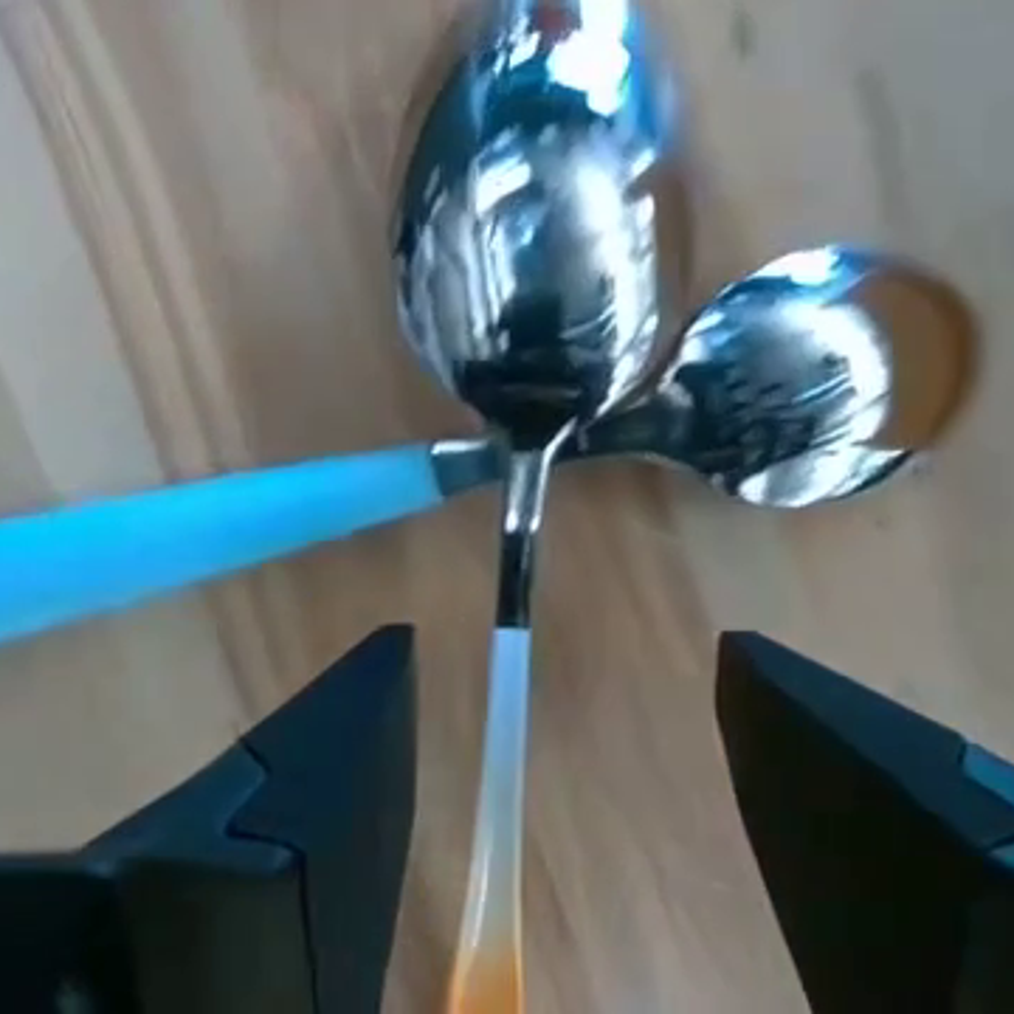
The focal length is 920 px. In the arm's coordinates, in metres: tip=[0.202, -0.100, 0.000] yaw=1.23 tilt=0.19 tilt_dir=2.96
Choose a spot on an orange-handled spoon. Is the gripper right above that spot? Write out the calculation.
Orange-handled spoon: at (508, 663)
Where the gripper would land: (586, 630)
Gap right in the image ≈ -0.010 m
Gap up in the image ≈ -0.002 m
Image right, in the arm's axes = (cos(yaw), sin(yaw)) = (cos(1.23), sin(1.23)) = (0.334, 0.942)
Image up, in the arm's axes = (-sin(yaw), cos(yaw)) = (-0.942, 0.334)
Move = gap right × image right + gap up × image up = -0.010 × (0.334, 0.942) + (-0.002) × (-0.942, 0.334) = (-0.001, -0.010) m
New position = tip + move = (0.202, -0.100) + (-0.001, -0.010) = (0.201, -0.110) m
Length of the move = √((-0.001)² + (-0.010)²) = 0.010 m
Lined up (within 0.02 m)? 0.010 < 0.02, so yes
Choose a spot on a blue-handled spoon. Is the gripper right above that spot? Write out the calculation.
Blue-handled spoon: at (122, 553)
Where the gripper would land: (586, 630)
Gap right in the image ≈ -0.058 m
Gap up in the image ≈ 0.011 m
Image right, in the arm's axes = (cos(yaw), sin(yaw)) = (cos(1.23), sin(1.23)) = (0.334, 0.942)
Image up, in the arm's axes = (-sin(yaw), cos(yaw)) = (-0.942, 0.334)
Move = gap right × image right + gap up × image up = -0.058 × (0.334, 0.942) + 0.011 × (-0.942, 0.334) = (-0.030, -0.051) m
New position = tip + move = (0.202, -0.100) + (-0.030, -0.051) = (0.172, -0.151) m
Length of the move = √((-0.030)² + (-0.051)²) = 0.059 m
Lined up (within 0.02 m)? 0.059 ≥ 0.02, so no
